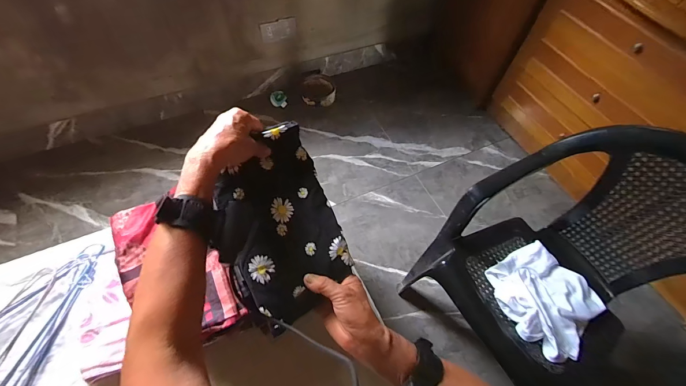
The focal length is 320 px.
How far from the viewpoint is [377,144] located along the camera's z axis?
5.918 feet

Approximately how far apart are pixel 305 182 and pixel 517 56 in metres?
2.021

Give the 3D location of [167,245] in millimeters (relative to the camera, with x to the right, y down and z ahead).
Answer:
(-172, 52, 315)

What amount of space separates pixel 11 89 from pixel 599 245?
2.134 m

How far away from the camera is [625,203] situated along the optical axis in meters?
0.855

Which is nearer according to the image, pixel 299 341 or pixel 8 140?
pixel 299 341

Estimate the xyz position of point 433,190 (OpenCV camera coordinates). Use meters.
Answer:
(0.466, -0.013, 1.651)

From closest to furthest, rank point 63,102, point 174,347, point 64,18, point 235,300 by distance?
1. point 174,347
2. point 235,300
3. point 64,18
4. point 63,102

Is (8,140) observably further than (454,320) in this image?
Yes

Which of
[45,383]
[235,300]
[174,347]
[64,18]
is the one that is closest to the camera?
[174,347]

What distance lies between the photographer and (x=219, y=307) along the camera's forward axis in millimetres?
500

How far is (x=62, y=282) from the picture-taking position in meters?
0.703

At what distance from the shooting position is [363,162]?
1.692 metres

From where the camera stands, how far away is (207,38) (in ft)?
4.922

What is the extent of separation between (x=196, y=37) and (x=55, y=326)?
1283 mm

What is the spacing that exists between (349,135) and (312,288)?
150.1 cm

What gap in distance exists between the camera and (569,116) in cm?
177.7

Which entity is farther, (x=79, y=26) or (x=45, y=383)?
(x=79, y=26)

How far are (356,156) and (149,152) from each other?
1.072 metres

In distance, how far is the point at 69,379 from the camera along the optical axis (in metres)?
0.630

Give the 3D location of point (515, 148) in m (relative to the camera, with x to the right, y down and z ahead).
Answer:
(1.155, -0.295, 2.154)

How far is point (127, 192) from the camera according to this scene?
4.703ft

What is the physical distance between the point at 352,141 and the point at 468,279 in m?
1.109
